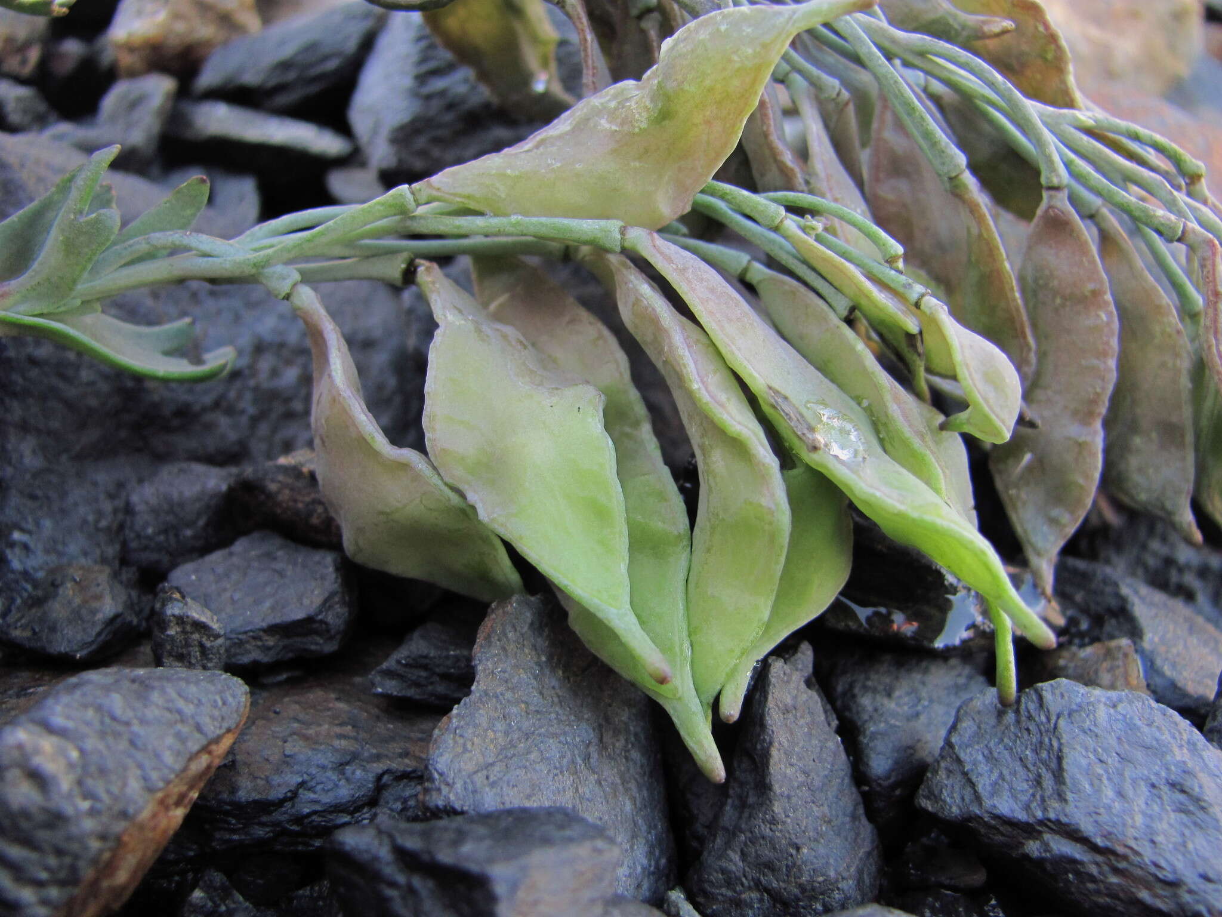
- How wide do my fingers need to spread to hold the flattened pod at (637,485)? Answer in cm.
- About 0.9 cm, judging by the image.
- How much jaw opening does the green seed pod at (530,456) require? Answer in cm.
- Looks like 0.8 cm.
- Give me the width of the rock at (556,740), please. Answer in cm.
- Somewhere near 1.1 cm.
